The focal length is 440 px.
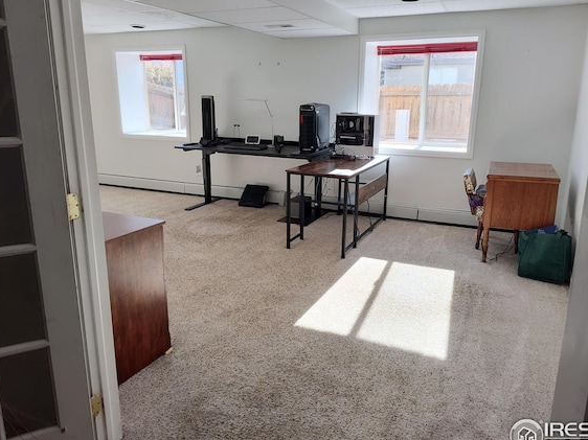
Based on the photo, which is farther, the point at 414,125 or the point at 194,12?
the point at 414,125

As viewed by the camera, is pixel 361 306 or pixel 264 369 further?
pixel 361 306

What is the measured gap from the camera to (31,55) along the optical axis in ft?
4.57

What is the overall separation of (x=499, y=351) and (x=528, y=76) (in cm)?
314

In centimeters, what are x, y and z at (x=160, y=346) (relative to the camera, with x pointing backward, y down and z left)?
(-257, 72, 76)

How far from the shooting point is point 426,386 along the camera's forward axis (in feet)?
7.61

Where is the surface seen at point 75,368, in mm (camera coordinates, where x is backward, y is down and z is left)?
(-1693, 555, 815)

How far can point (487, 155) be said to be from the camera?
4822mm

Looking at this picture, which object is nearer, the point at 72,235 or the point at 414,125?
the point at 72,235

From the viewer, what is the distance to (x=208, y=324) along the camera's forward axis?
9.66 feet

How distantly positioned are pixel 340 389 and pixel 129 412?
1.03 meters

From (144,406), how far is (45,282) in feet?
3.06

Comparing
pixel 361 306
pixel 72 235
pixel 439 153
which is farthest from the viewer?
pixel 439 153

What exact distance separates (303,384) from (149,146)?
5.21 meters

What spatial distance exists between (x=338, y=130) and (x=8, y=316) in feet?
13.1

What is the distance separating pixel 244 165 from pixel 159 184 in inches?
57.6

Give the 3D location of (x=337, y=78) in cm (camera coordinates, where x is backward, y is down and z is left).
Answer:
(-532, -171, -53)

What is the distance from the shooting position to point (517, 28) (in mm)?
4405

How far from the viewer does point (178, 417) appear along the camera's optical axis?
2.10m

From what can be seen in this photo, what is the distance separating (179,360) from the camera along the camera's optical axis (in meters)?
2.56

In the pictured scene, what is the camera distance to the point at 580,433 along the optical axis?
3.55 feet

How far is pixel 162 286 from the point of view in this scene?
8.21 ft

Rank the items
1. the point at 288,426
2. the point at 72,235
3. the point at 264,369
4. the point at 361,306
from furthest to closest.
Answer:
the point at 361,306 > the point at 264,369 > the point at 288,426 > the point at 72,235
